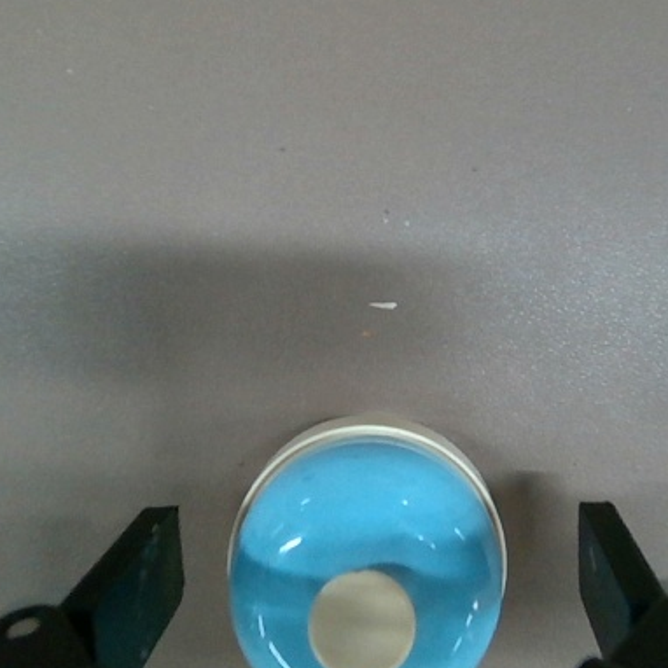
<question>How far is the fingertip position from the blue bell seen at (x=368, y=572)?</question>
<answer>3.3 centimetres</answer>
